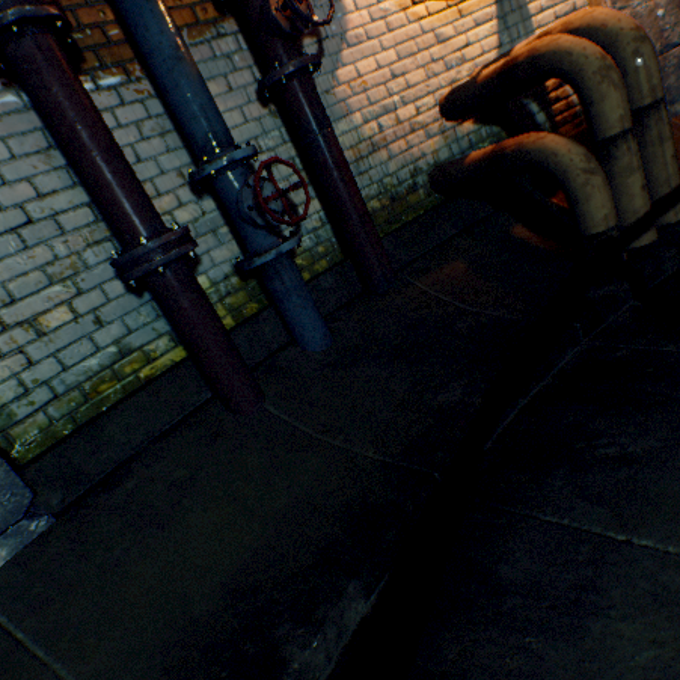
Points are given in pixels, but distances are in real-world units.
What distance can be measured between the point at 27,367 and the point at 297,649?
1.73 m

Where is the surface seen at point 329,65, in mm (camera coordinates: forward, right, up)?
(3188, -62, 1775)

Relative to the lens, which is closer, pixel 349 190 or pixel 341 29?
pixel 349 190

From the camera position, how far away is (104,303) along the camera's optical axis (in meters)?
2.47

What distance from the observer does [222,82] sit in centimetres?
286

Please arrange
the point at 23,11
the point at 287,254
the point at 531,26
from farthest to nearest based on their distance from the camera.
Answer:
the point at 531,26 → the point at 287,254 → the point at 23,11

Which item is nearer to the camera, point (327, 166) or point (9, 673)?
point (9, 673)

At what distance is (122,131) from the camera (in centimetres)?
256

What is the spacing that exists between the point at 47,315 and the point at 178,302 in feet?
1.99

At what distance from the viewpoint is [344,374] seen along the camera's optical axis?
2.66 metres

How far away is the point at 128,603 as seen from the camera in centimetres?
175

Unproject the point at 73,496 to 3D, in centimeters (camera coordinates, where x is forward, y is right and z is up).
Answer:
(220, -120, -71)

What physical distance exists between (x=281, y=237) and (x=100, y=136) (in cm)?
95

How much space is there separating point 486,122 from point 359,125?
1092 millimetres

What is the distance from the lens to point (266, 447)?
2.31 m

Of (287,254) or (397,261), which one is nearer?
(287,254)

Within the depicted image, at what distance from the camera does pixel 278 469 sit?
2.19 metres

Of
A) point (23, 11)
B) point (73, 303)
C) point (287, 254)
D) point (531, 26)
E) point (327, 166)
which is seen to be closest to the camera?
point (23, 11)

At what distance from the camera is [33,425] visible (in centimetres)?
222

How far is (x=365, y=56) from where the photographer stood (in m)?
3.29

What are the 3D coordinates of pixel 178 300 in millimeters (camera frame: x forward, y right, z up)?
(2301, -752, 181)

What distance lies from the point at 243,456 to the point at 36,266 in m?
1.29

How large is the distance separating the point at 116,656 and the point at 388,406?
142cm
